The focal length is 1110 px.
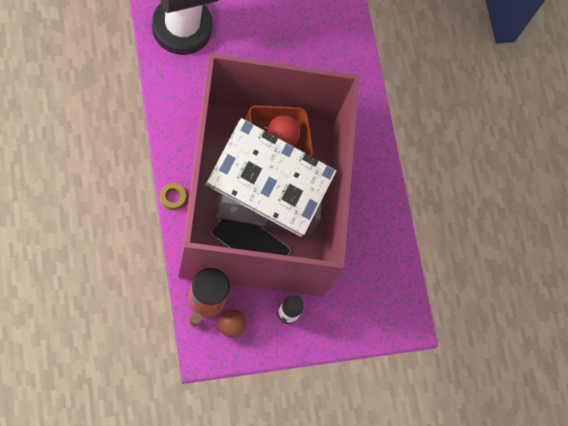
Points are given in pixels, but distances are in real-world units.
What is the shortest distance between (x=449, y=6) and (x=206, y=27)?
1259mm

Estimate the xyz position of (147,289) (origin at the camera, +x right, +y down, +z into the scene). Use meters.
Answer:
(-0.371, 0.209, 3.010)

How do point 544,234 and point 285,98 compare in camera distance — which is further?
point 544,234

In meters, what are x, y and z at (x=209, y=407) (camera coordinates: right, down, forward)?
(-0.199, 0.516, 2.933)

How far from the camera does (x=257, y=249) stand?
227.3 centimetres

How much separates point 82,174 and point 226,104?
0.854 metres

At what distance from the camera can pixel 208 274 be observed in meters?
2.139

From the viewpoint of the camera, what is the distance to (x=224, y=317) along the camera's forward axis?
2179 millimetres

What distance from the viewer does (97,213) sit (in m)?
3.058

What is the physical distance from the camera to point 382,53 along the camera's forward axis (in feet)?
10.949

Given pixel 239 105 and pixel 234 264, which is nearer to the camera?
pixel 234 264

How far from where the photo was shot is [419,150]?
3.254 m

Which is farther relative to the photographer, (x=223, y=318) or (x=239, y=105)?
(x=239, y=105)

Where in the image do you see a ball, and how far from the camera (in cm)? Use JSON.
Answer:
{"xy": [232, 323], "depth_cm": 217.1}

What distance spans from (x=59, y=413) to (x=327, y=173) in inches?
45.03

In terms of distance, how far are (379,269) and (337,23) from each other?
0.573 metres

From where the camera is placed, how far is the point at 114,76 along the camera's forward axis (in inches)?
125.69

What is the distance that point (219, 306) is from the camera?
216.3 cm

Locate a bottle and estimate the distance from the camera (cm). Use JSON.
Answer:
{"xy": [290, 309], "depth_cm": 215.9}
